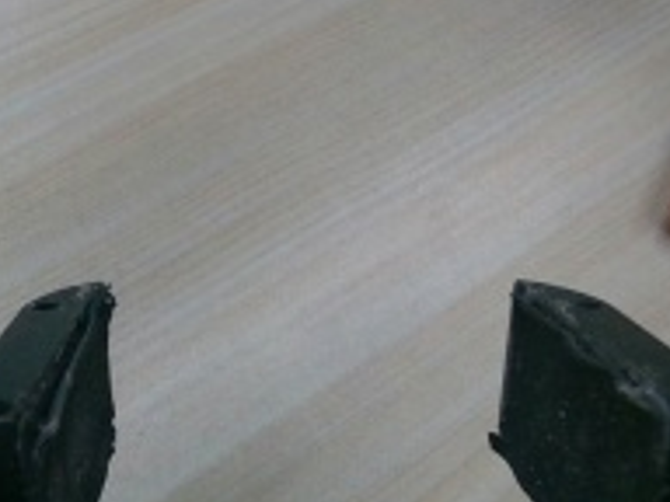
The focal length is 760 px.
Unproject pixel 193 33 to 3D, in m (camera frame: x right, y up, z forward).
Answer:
(-0.037, 0.057, 0.197)

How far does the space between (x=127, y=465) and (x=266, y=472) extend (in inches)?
1.08

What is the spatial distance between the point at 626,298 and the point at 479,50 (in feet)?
0.247

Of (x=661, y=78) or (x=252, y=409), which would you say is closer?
(x=252, y=409)

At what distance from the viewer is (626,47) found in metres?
0.216

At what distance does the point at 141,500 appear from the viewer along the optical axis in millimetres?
141

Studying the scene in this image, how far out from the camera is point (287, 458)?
14.9 centimetres

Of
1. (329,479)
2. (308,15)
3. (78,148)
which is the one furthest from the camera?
(308,15)

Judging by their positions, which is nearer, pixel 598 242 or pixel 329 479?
pixel 329 479

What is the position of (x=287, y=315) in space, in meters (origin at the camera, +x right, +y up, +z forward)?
(-0.011, -0.014, 0.164)

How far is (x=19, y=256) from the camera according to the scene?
160mm

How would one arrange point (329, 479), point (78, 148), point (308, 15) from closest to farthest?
point (329, 479)
point (78, 148)
point (308, 15)

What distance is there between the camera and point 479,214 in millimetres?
183

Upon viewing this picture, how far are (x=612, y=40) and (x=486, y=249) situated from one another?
7.9cm

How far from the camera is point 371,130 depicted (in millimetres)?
190

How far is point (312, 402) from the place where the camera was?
0.510 ft

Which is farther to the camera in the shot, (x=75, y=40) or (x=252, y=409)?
(x=75, y=40)

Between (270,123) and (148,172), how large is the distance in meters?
0.033

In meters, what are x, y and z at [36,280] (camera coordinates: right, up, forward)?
(-0.065, -0.006, 0.158)

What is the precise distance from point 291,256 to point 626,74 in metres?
0.106

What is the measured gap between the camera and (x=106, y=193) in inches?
6.72

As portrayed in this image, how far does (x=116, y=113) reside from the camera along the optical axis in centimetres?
18.2

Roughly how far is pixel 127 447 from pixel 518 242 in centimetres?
9.9
